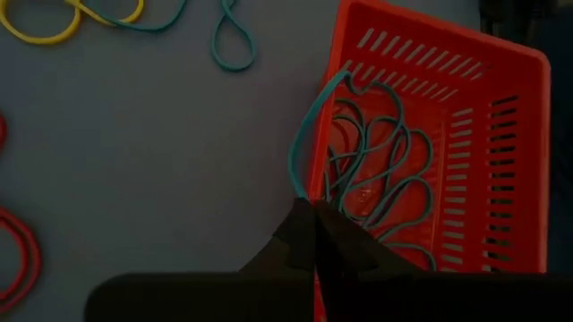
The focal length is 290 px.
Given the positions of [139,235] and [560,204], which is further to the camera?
[560,204]

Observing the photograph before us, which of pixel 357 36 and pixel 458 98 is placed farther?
pixel 458 98

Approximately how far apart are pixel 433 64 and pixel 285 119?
0.286 feet

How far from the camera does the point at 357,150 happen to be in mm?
173

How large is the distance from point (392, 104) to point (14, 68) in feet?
0.666

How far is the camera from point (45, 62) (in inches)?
5.56

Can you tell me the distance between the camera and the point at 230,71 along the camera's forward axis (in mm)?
165

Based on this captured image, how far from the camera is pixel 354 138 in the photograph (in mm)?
176

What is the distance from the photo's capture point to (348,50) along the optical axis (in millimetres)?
153

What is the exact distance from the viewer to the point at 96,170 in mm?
142

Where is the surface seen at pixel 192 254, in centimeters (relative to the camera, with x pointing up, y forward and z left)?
(-4.7, 15.0, 5.0)

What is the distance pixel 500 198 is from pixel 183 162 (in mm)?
168

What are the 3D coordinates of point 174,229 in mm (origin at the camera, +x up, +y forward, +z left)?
(-34, 149, 59)

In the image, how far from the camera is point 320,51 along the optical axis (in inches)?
7.18

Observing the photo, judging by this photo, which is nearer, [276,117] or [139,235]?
[139,235]

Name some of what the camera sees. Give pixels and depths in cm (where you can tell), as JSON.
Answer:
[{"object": "red basket", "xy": [501, 117], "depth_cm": 15.6}, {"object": "teal band", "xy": [298, 143]}]

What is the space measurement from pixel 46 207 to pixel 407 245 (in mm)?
193

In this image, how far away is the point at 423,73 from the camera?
0.165 metres
